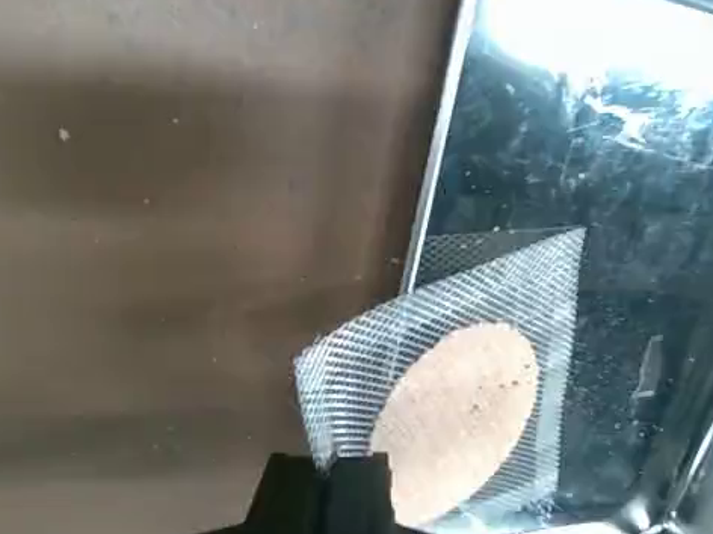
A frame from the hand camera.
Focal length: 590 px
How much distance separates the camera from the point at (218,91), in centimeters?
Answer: 15.2 centimeters
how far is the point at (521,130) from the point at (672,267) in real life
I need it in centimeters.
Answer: 9.7 centimeters
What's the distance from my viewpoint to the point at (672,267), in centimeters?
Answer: 23.1 centimeters
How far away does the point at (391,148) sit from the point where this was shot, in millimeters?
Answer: 174 millimeters
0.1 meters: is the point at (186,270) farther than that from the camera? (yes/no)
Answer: yes
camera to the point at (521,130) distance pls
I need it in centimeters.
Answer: 18.6 centimeters
